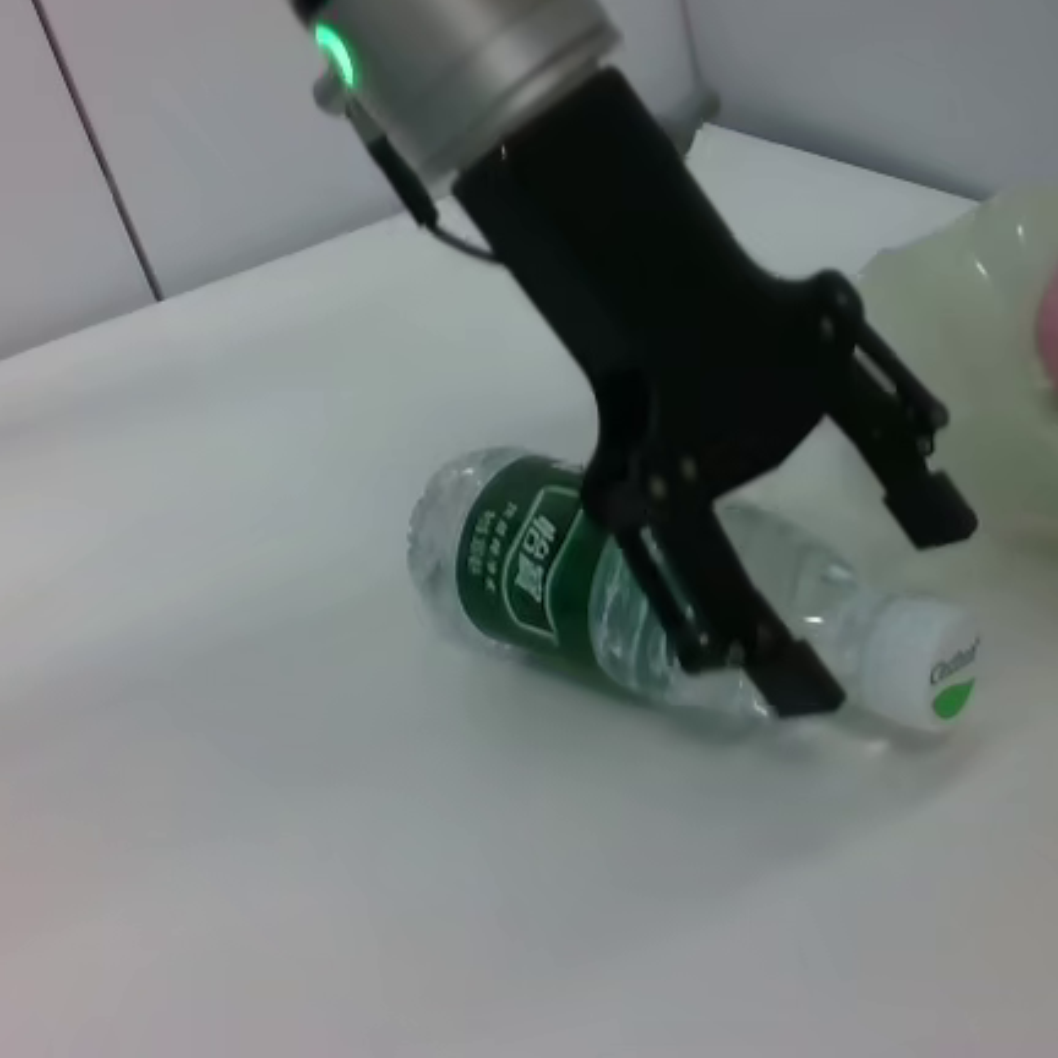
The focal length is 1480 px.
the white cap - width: 0.03 m.
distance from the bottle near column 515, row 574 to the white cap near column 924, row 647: 0.12 m.
